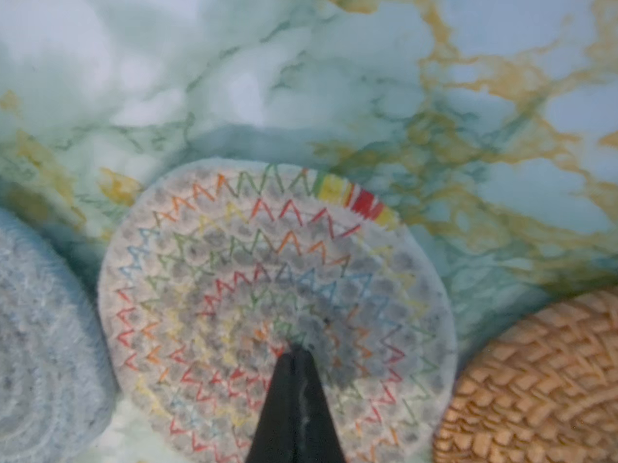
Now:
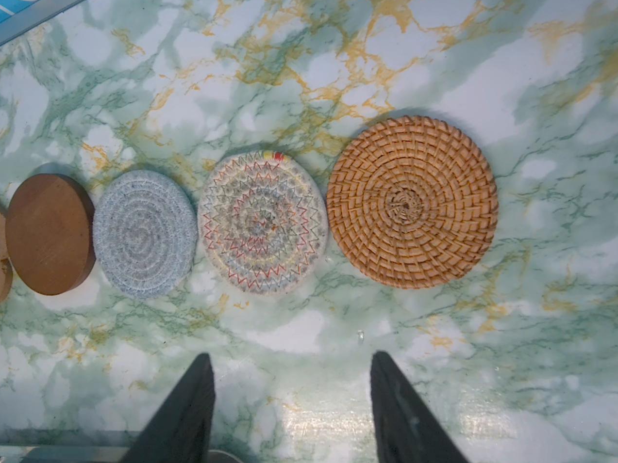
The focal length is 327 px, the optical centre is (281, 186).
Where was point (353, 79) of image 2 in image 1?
[601, 57]
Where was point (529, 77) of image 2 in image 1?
out of view
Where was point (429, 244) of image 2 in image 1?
out of view
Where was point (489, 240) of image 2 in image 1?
out of view
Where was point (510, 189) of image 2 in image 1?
out of view
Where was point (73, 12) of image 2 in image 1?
out of view
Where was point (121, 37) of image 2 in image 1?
out of view
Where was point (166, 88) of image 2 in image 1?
out of view
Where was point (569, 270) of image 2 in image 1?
out of view
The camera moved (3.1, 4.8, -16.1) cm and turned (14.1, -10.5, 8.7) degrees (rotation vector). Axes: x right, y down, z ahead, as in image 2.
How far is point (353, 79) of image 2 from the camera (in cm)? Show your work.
Match in image 1: (601, 57)
Lens distortion: small, but non-square pixels can throw off triangulation
Estimated depth ≈ 22.6 cm
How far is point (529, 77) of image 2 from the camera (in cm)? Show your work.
Match in image 1: out of view, so can't triangulate
Estimated depth ≈ 19.7 cm
